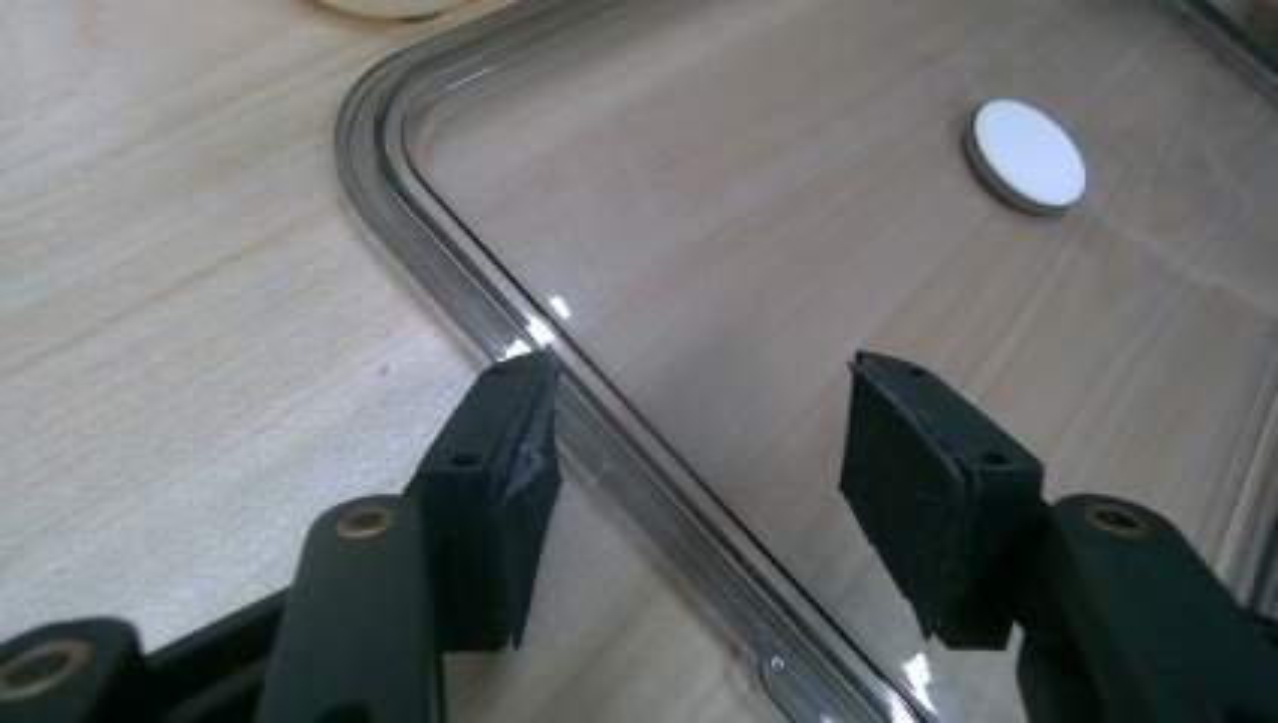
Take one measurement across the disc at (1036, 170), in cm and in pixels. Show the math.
Real size ≈ 3.7 cm
Edges: (975, 109), (1070, 205)
Apparent size = √((1070 − 975)² + (205 − 109)²) = 135 px
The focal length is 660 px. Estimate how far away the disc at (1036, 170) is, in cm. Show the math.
Depth = focal length × real size ÷ apparent size = 660 × 3.7 ÷ 135 = 18.1 cm
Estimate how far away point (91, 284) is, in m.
0.103
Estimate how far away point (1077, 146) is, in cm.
19.9
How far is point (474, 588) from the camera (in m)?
0.071
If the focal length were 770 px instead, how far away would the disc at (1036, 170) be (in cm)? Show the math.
Depth = focal length × real size ÷ apparent size = 770 × 3.7 ÷ 135 = 21.1 cm
